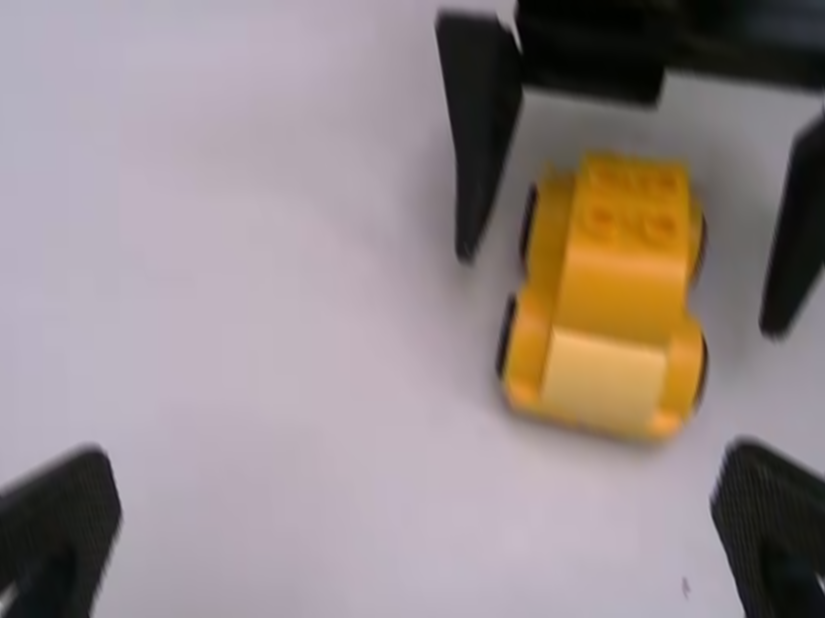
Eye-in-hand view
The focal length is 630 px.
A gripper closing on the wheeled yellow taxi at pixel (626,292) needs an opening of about 4.9 centimeters.
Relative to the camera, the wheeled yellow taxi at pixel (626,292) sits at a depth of 16.6 centimeters.
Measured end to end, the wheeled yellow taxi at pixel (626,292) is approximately 8.2 centimeters.
